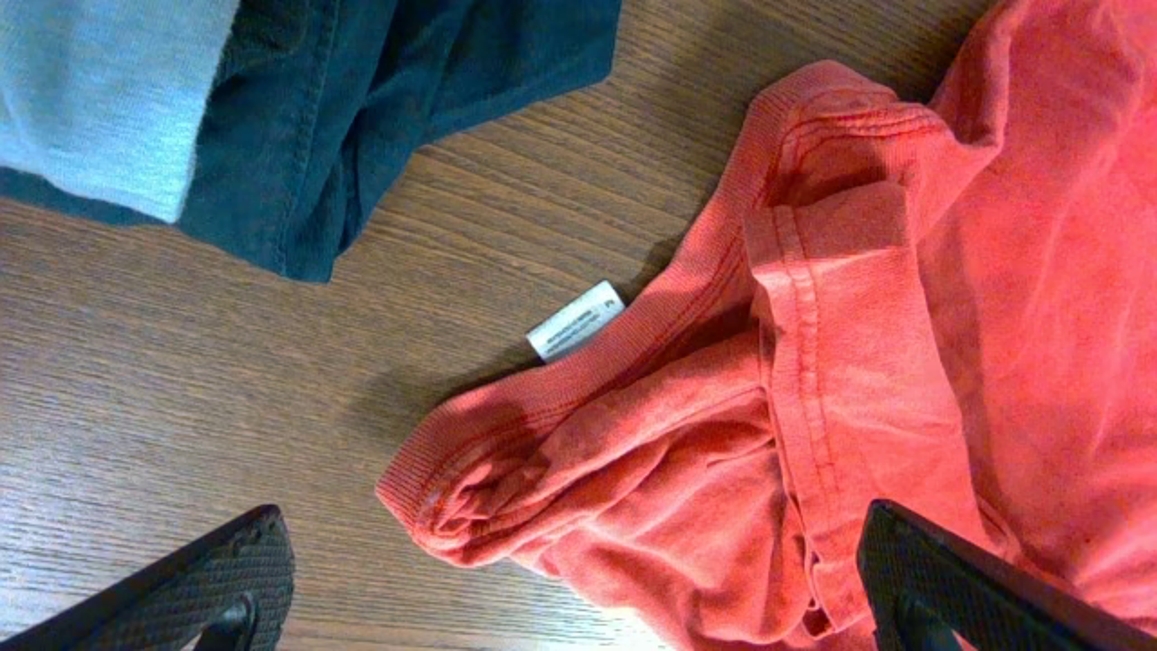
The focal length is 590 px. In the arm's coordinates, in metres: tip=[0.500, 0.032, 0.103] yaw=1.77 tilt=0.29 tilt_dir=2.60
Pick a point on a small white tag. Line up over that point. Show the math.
Small white tag: pixel (581, 319)
Spot straight below the gripper: (516, 349)
Offset right in the image ≈ 0.021 m
Offset up in the image ≈ 0.010 m
Image right, in the arm's axes = (cos(yaw), sin(yaw)) = (cos(1.77), sin(1.77)) = (-0.198, 0.980)
Image up, in the arm's axes = (-sin(yaw), cos(yaw)) = (-0.980, -0.198)
Move = offset right × image right + offset up × image up = 0.021 × (-0.198, 0.980) + 0.010 × (-0.980, -0.198) = (-0.014, 0.019) m
New position = tip + move = (0.500, 0.032) + (-0.014, 0.019) = (0.486, 0.051) m
Length of the move = √((-0.014)² + 0.019²) = 0.024 m
Already lined up (within 0.02 m)? 0.024 ≥ 0.02, so no
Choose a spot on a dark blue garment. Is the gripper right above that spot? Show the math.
Dark blue garment: pixel (355, 78)
Spot straight below the gripper: (516, 349)
Offset right in the image ≈ -0.040 m
Offset up in the image ≈ 0.079 m
Image right, in the arm's axes = (cos(yaw), sin(yaw)) = (cos(1.77), sin(1.77)) = (-0.198, 0.980)
Image up, in the arm's axes = (-sin(yaw), cos(yaw)) = (-0.980, -0.198)
Move = offset right × image right + offset up × image up = -0.040 × (-0.198, 0.980) + 0.079 × (-0.980, -0.198) = (-0.070, -0.055) m
New position = tip + move = (0.500, 0.032) + (-0.070, -0.055) = (0.430, -0.023) m
Length of the move = √((-0.070)² + (-0.055)²) = 0.089 m
Lined up (within 0.02 m)? 0.089 ≥ 0.02, so no
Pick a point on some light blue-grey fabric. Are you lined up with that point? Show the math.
Light blue-grey fabric: pixel (105, 60)
Spot straight below the gripper: (516, 349)
Offset right in the image ≈ -0.075 m
Offset up in the image ≈ 0.075 m
Image right, in the arm's axes = (cos(yaw), sin(yaw)) = (cos(1.77), sin(1.77)) = (-0.198, 0.980)
Image up, in the arm's axes = (-sin(yaw), cos(yaw)) = (-0.980, -0.198)
Move = offset right × image right + offset up × image up = -0.075 × (-0.198, 0.980) + 0.075 × (-0.980, -0.198) = (-0.059, -0.088) m
New position = tip + move = (0.500, 0.032) + (-0.059, -0.088) = (0.441, -0.056) m
Length of the move = √((-0.059)² + (-0.088)²) = 0.106 m
Lined up (within 0.02 m)? 0.106 ≥ 0.02, so no
